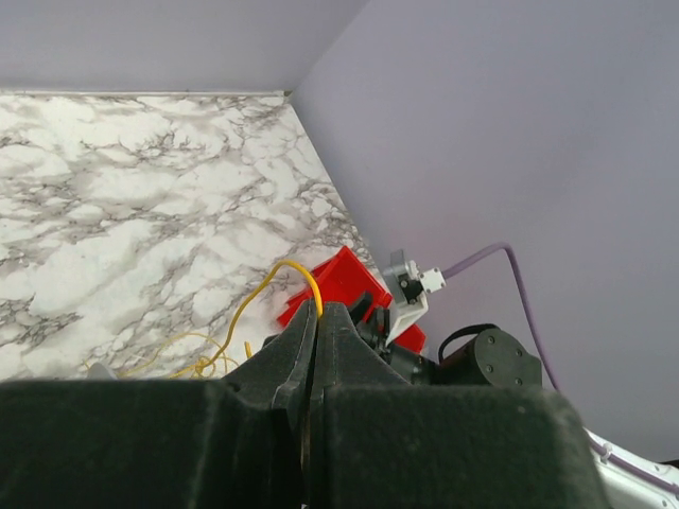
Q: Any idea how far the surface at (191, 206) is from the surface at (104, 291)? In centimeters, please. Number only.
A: 19.7
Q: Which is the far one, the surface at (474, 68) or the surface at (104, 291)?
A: surface at (474, 68)
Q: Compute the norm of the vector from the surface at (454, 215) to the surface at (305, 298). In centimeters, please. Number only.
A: 34.6
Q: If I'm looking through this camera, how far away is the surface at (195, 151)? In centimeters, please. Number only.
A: 72.6
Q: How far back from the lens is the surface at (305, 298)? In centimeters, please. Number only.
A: 67.5
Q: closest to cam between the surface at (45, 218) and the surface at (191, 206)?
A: surface at (45, 218)
